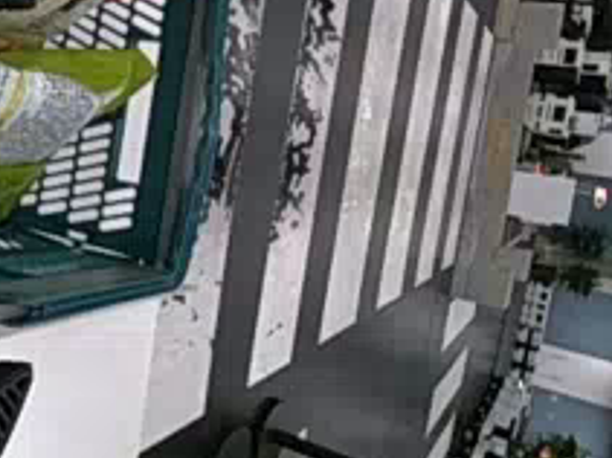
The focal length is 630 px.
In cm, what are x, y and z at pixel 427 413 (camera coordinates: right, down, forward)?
(123.4, 187.8, 667.1)

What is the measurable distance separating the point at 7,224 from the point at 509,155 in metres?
7.361

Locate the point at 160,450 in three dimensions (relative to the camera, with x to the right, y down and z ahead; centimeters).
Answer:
(-49.7, 75.3, 216.6)

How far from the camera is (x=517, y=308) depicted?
14.547 meters

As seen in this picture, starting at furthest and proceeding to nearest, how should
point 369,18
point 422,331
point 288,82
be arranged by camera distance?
point 422,331, point 369,18, point 288,82

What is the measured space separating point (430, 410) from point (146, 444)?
5275 millimetres

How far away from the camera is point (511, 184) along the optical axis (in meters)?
7.697

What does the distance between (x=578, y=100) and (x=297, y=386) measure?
7.465m

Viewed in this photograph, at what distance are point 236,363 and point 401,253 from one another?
216.2 cm

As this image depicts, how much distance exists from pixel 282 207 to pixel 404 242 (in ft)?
6.729

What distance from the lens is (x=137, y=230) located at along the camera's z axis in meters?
0.379

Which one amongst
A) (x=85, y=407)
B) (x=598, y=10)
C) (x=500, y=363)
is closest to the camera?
(x=85, y=407)

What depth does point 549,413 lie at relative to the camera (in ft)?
50.993

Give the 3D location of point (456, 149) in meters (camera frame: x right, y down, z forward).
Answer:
(1.277, -0.689, 5.422)

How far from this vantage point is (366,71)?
3.161 meters

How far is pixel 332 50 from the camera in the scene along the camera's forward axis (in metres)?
2.722

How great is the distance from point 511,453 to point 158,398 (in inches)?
403.56

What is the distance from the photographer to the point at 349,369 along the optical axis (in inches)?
154.87

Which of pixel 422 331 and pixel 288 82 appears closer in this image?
pixel 288 82

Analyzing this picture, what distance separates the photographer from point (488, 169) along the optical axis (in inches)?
264.67

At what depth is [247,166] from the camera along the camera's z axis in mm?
2285

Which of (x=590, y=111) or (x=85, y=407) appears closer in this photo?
(x=85, y=407)

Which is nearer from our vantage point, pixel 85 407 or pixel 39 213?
pixel 39 213
